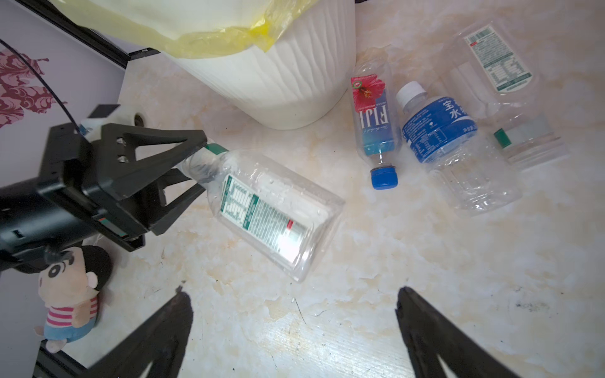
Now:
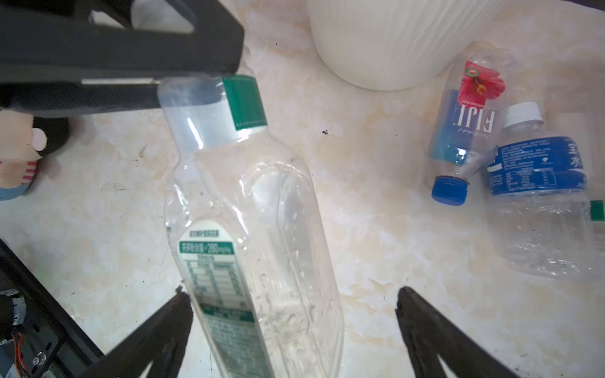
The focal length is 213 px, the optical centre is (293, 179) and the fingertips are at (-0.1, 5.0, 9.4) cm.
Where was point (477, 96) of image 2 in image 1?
[367, 100]
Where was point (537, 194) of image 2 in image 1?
[441, 151]
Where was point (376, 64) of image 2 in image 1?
[289, 113]
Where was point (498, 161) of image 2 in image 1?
[407, 138]
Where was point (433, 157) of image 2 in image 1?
[365, 156]
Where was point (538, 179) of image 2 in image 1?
[434, 140]
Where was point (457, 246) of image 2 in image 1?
[418, 217]
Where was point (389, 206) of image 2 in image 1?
[351, 210]
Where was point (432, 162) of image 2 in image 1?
[366, 160]
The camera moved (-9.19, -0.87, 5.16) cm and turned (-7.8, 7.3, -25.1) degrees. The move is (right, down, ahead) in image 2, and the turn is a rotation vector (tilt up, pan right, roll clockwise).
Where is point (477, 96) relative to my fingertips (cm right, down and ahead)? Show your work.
Match in image 1: (367, 100)
Lens distortion: small
With the camera's turn undone = (367, 100) rotated by (7.8, -7.3, 25.1) degrees = (374, 105)
Disparity in x = 374 - 477 = -103 px
Pixels from centre = 374 - 293 = 81 px
Depth = (focal length × move right - pixels from centre × move ahead) / disparity = (213 × (-9.19) - 81 × 5.16) / (-103) = (-1957.47 - 417.96) / (-103) = -2375.43 / (-103) = 23.1 cm
Right of the camera ≈ 20.1 cm
Down from the camera ≈ -8.5 cm
Offset = (right, down, depth) - fingertips = (20.1, -8.5, 23.1) - (-0.1, 5.0, 9.4) = (20.2, -13.5, 13.7) cm
Would closing now pinch that exact spot? no
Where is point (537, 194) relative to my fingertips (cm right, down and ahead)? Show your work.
Match in image 1: (441, 151)
Lens distortion: small
With the camera's turn undone = (441, 151) rotated by (7.8, -7.3, 25.1) degrees = (409, 181)
Disparity in x = 409 - 537 = -128 px
Pixels from centre = 409 - 293 = 116 px
Depth = (focal length × move right - pixels from centre × move ahead) / disparity = (213 × (-9.19) - 116 × 5.16) / (-128) = (-1957.47 - 598.56) / (-128) = -2556.03 / (-128) = 20.0 cm
Right of the camera = (x - centre x) × depth / focal length = (537 - 293) × 20.0 / 213 = 22.9 cm
Down from the camera = (y - centre y) × depth / focal length = (194 - 179) × 20.0 / 213 = 1.4 cm
Offset = (right, down, depth) - fingertips = (22.9, 1.4, 20.0) - (-0.1, 5.0, 9.4) = (23.0, -3.6, 10.6) cm
Would closing now pinch that exact spot? no
